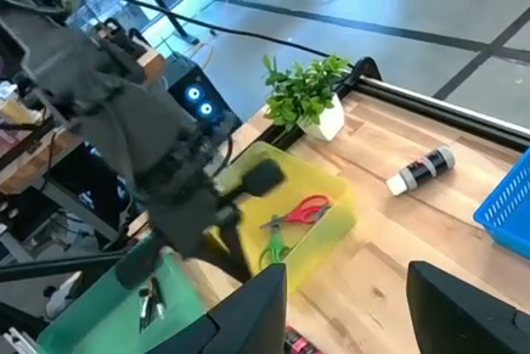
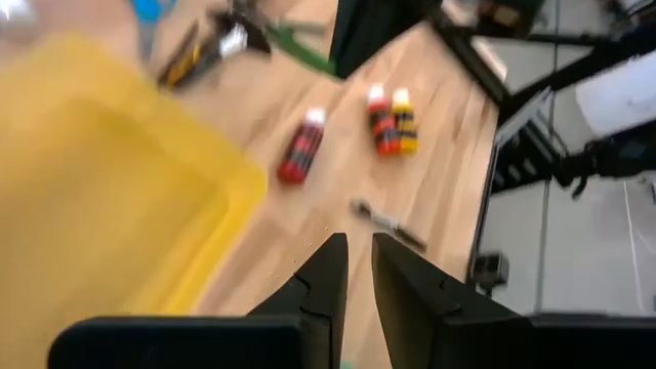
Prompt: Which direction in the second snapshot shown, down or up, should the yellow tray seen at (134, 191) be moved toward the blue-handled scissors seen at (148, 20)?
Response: up

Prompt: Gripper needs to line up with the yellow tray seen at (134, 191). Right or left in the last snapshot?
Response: left

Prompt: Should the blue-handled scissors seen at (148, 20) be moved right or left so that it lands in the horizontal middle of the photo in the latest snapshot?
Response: right

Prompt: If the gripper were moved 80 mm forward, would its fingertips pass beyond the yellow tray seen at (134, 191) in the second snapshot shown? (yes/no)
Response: no

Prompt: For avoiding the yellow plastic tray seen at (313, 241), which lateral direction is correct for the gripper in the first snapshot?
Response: right

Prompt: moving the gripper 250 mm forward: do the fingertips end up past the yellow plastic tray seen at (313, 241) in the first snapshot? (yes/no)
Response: no

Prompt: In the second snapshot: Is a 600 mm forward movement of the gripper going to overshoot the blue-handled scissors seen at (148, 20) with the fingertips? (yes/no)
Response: yes

